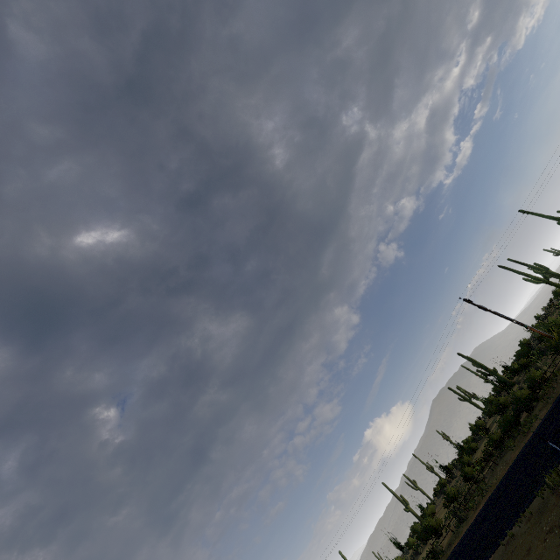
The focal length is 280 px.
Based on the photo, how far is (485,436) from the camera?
43.0 m

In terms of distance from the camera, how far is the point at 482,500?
2212 cm

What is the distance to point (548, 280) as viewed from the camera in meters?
44.9

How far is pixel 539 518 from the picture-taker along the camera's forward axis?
1155cm

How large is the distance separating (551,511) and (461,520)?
56.8ft

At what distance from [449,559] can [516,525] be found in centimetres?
1346

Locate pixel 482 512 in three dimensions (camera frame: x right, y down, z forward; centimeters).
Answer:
(1448, 1661, 2002)

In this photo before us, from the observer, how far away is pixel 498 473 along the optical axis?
22.1 m

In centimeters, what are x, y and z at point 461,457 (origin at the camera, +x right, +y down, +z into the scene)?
(3560, 3475, 5491)

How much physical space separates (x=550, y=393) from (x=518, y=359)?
42.0 meters

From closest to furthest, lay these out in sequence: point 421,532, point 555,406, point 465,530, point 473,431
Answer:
point 555,406 → point 465,530 → point 421,532 → point 473,431

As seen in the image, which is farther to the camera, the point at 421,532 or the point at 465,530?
the point at 421,532

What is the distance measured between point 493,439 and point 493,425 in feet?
72.7

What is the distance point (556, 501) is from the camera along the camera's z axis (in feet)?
36.3

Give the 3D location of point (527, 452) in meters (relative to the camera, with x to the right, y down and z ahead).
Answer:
(15.82, 11.06, 17.92)

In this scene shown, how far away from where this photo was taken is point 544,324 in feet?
107

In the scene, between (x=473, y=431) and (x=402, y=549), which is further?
(x=402, y=549)

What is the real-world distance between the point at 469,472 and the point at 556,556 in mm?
26909

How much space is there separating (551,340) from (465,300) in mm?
6678

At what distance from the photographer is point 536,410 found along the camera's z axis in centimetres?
2123

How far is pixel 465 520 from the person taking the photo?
23.3 metres

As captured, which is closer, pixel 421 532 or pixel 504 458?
pixel 504 458

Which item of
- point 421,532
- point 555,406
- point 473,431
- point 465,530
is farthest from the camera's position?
point 473,431
